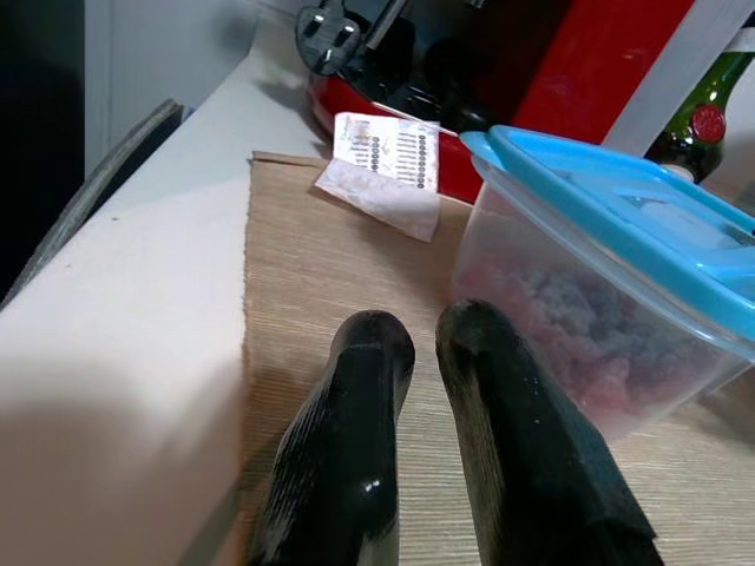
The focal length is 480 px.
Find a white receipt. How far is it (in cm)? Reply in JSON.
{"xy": [396, 147], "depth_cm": 31.6}
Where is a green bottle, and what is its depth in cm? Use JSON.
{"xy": [688, 147], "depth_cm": 45.4}
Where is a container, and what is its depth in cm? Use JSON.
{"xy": [615, 262], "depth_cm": 14.9}
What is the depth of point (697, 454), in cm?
22.8
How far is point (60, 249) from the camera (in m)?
0.19
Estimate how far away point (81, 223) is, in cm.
20.7
